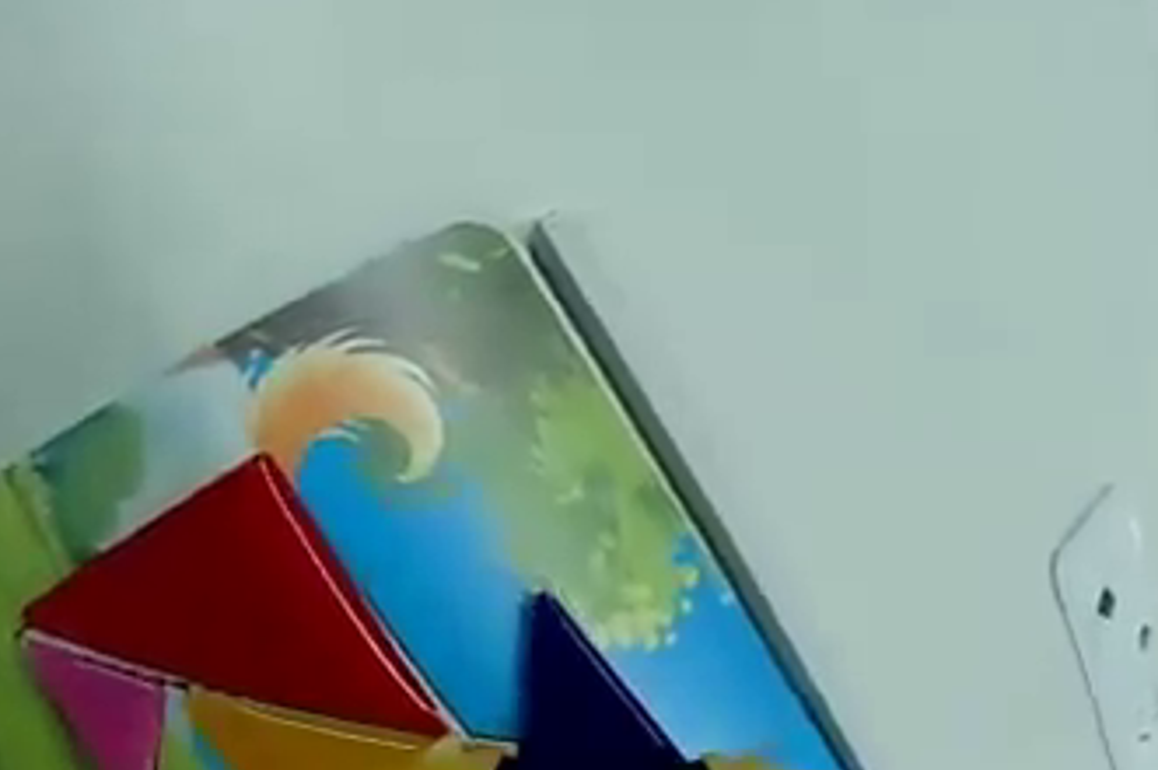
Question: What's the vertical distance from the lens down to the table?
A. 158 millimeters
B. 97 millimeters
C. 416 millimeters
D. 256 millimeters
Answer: A

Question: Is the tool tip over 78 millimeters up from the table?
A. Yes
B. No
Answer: B

